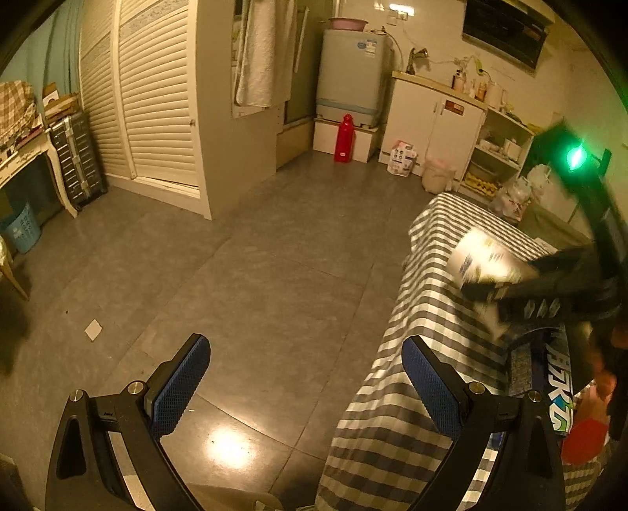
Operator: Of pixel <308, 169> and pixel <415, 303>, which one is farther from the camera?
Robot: Pixel <308, 169>
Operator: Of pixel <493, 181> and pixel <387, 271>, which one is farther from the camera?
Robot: Pixel <493, 181>
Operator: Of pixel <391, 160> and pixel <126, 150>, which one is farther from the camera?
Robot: Pixel <391, 160>
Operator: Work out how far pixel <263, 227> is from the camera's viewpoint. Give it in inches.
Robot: 42.7 in
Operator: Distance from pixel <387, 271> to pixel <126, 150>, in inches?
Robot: 63.9 in
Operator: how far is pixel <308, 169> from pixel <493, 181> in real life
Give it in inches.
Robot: 61.8 in
